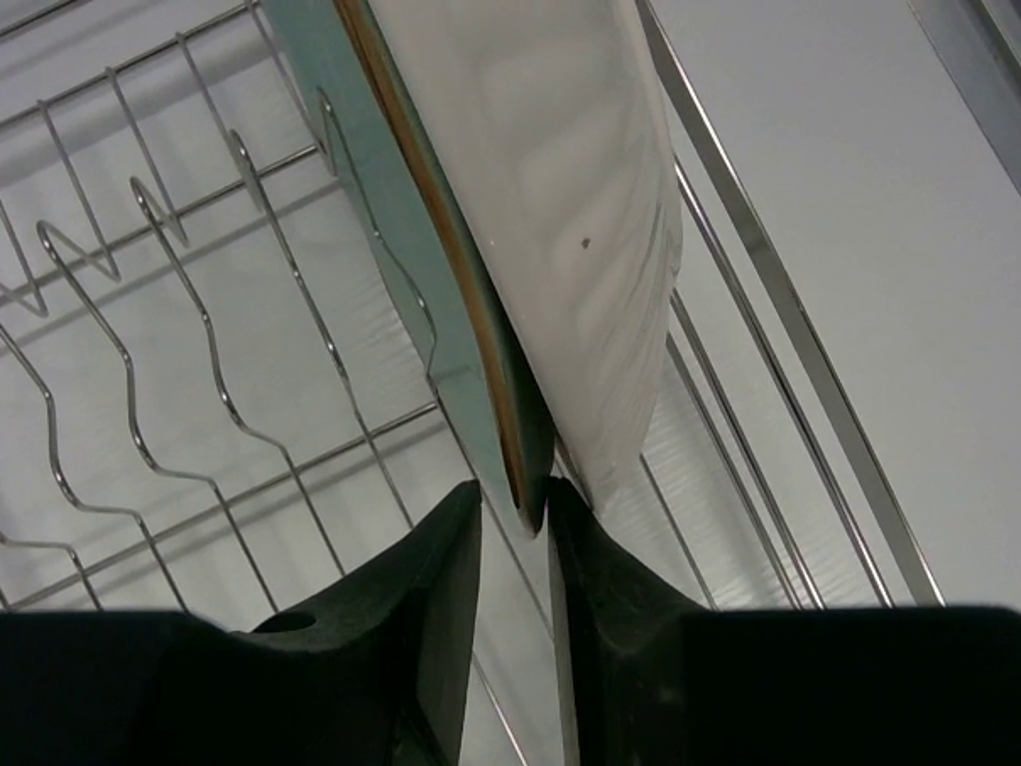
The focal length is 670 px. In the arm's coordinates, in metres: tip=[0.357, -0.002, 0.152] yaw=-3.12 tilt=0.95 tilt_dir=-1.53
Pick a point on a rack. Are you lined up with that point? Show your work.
Rack: pixel (223, 430)
Going straight down, the gripper lands at: (534, 480)
Gap right in the picture ≈ -0.128 m
Gap up in the picture ≈ 0.021 m
Picture right, in the arm's axes = (cos(yaw), sin(yaw)) = (cos(-3.12), sin(-3.12)) = (-1.000, -0.022)
Picture up, in the arm's axes = (-sin(yaw), cos(yaw)) = (0.022, -1.000)
Move = gap right · picture right + gap up · picture up = -0.128 · (-1.000, -0.022) + 0.021 · (0.022, -1.000) = (0.128, -0.018) m
Target = tip + move = (0.357, -0.002) + (0.128, -0.018) = (0.485, -0.020) m
Distance to move = √(0.128² + (-0.018)²) = 0.129 m
Lined up (within 0.02 m)? 0.129 ≥ 0.02, so no
